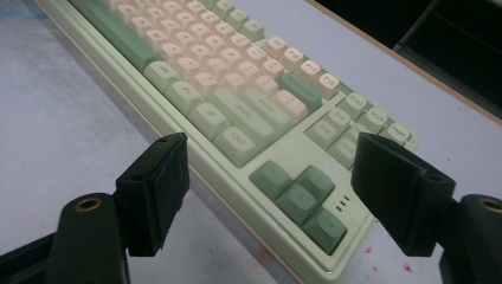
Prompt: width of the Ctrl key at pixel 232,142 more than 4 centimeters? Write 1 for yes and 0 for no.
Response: 0

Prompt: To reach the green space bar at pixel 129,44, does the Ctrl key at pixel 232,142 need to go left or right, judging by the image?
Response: left

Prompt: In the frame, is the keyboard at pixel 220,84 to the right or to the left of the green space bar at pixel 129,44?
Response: right

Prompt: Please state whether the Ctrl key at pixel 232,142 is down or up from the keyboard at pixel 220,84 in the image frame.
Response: down

